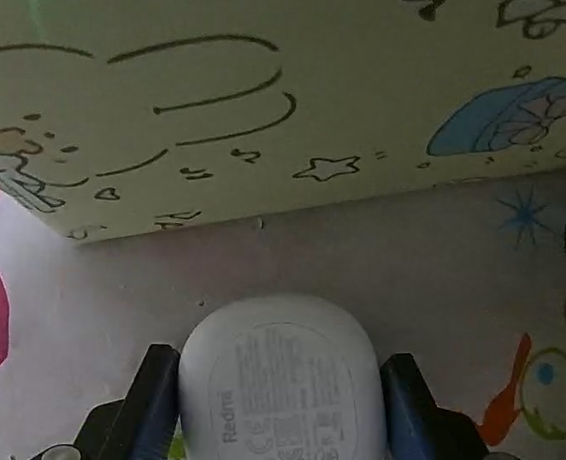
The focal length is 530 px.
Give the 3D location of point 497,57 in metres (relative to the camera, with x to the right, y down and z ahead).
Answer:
(0.030, -0.024, 0.066)

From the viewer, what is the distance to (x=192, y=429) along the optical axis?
0.346 feet

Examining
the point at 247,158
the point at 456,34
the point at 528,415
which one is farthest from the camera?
the point at 528,415

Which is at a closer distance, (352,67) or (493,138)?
(352,67)

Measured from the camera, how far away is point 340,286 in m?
0.133

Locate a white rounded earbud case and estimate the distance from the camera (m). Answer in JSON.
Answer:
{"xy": [285, 406], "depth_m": 0.104}

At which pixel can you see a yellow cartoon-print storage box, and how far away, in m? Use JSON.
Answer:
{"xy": [273, 40], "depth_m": 0.057}

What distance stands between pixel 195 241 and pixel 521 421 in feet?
0.328

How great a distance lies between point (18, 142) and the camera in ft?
0.226

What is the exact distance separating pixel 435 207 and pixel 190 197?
0.069 m

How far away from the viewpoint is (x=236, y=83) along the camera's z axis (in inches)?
2.54

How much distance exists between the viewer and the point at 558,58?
0.067 m

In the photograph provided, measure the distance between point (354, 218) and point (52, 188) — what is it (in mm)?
78

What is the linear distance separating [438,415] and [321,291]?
49 mm

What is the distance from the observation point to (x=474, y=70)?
69 millimetres

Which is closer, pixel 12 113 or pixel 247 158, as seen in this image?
pixel 12 113

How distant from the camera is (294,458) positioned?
10.1 cm

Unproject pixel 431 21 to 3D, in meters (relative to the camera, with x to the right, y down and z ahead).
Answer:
(0.017, -0.024, 0.056)

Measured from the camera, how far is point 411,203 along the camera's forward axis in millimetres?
139
